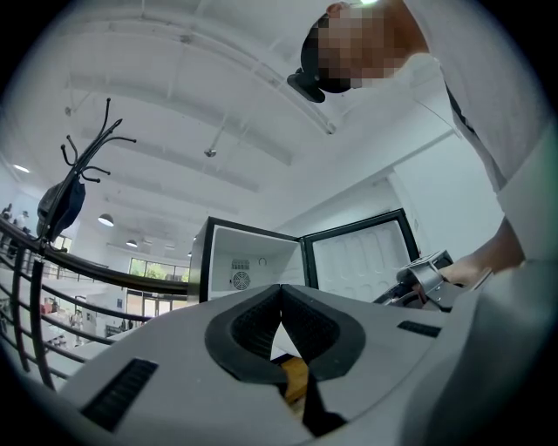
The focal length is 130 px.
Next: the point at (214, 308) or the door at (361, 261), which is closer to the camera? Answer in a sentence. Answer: The point at (214, 308) is closer.
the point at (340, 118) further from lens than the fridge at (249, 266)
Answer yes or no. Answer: yes
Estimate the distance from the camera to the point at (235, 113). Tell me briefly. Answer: 2.14 m, roughly.
